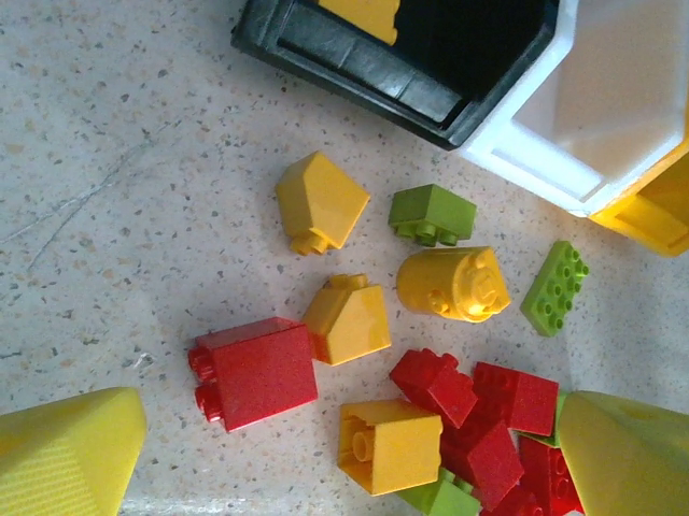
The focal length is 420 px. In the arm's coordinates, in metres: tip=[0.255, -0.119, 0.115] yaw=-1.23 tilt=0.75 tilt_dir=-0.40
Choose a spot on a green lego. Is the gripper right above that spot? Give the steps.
Green lego: at (432, 215)
Where the gripper would land: (244, 357)
Offset right in the image ~ 0.091 m
Offset up in the image ~ 0.060 m
Image right, in the arm's axes = (cos(yaw), sin(yaw)) = (cos(-1.23), sin(-1.23)) = (0.334, -0.942)
Image up, in the arm's axes = (-sin(yaw), cos(yaw)) = (0.942, 0.334)
Move = offset right * image right + offset up * image up = 0.091 * (0.334, -0.942) + 0.060 * (0.942, 0.334) = (0.087, -0.066) m
New position = tip + move = (0.255, -0.119) + (0.087, -0.066) = (0.342, -0.185) m
Length of the move = sqrt(0.087**2 + (-0.066)**2) = 0.109 m
Lined up (within 0.02 m)? 0.109 >= 0.02, so no
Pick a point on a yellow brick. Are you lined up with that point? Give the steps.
Yellow brick: at (389, 454)
Where the gripper would land: (244, 357)
Offset right in the image ~ 0.067 m
Offset up in the image ~ -0.049 m
Image right, in the arm's axes = (cos(yaw), sin(yaw)) = (cos(-1.23), sin(-1.23)) = (0.334, -0.942)
Image up, in the arm's axes = (-sin(yaw), cos(yaw)) = (0.942, 0.334)
Move = offset right * image right + offset up * image up = 0.067 * (0.334, -0.942) + (-0.049) * (0.942, 0.334) = (-0.024, -0.079) m
New position = tip + move = (0.255, -0.119) + (-0.024, -0.079) = (0.231, -0.198) m
Length of the move = sqrt((-0.024)**2 + (-0.079)**2) = 0.083 m
Lined up (within 0.02 m)? 0.083 >= 0.02, so no
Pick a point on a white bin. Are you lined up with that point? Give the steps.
White bin: at (579, 129)
Where the gripper would land: (244, 357)
Offset right in the image ~ 0.232 m
Offset up in the image ~ 0.132 m
Image right, in the arm's axes = (cos(yaw), sin(yaw)) = (cos(-1.23), sin(-1.23)) = (0.334, -0.942)
Image up, in the arm's axes = (-sin(yaw), cos(yaw)) = (0.942, 0.334)
Move = offset right * image right + offset up * image up = 0.232 * (0.334, -0.942) + 0.132 * (0.942, 0.334) = (0.202, -0.174) m
New position = tip + move = (0.255, -0.119) + (0.202, -0.174) = (0.457, -0.293) m
Length of the move = sqrt(0.202**2 + (-0.174)**2) = 0.267 m
Lined up (within 0.02 m)? 0.267 >= 0.02, so no
